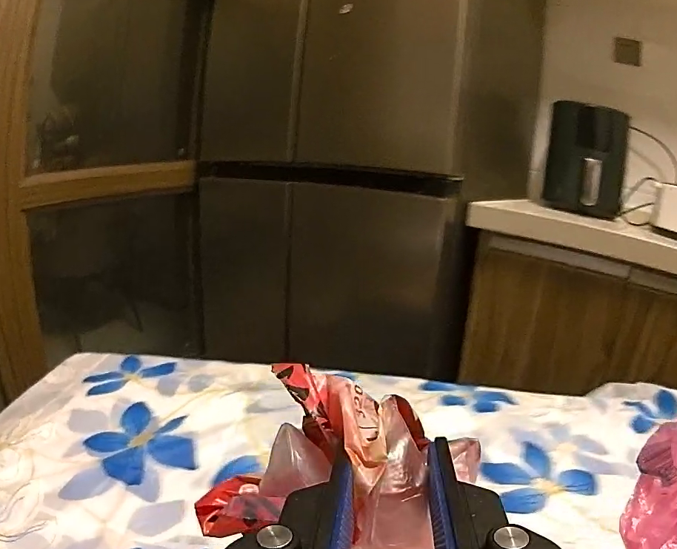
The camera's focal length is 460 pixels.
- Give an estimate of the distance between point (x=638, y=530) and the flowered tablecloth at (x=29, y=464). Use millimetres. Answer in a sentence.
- That's roughly 385mm.
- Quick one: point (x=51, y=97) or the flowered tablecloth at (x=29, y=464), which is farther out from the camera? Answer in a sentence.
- Point (x=51, y=97) is deeper.
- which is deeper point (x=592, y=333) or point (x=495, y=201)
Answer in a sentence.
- The farther one is point (x=495, y=201).
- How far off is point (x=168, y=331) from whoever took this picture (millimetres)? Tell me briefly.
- Roughly 1306mm.
